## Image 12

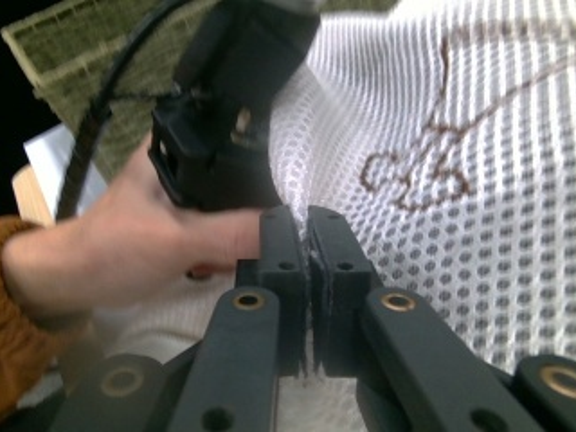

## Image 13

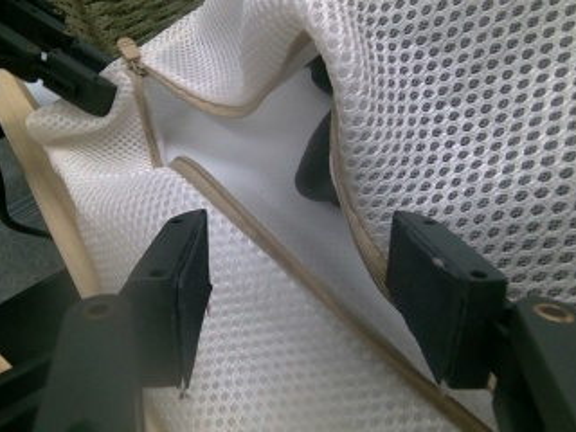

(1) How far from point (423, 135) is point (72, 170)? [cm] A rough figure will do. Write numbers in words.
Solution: twenty centimetres
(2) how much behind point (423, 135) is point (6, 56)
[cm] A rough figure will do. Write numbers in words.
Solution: seven centimetres
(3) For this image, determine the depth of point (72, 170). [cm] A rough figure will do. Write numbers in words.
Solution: twenty-three centimetres
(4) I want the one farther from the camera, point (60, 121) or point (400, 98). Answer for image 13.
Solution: point (60, 121)
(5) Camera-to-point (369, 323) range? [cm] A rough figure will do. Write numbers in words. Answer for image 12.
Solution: seven centimetres
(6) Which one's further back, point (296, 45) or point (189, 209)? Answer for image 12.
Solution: point (189, 209)
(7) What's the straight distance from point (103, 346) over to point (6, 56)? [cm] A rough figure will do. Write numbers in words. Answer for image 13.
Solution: twenty-two centimetres
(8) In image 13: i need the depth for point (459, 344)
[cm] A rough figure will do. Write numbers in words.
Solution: seven centimetres
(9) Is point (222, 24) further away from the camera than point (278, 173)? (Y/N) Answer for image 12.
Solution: N
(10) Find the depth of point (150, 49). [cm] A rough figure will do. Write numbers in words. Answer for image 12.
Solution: twenty-nine centimetres
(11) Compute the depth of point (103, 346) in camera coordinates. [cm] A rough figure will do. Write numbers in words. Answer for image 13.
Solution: six centimetres
